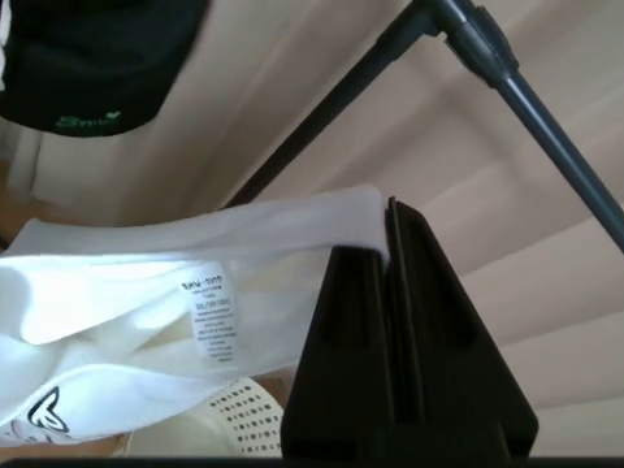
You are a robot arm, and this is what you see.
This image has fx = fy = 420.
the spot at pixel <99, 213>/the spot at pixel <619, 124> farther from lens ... The spot at pixel <99, 213>
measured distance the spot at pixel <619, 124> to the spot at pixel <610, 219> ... 24.0 centimeters
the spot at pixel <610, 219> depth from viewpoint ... 33.0 centimeters
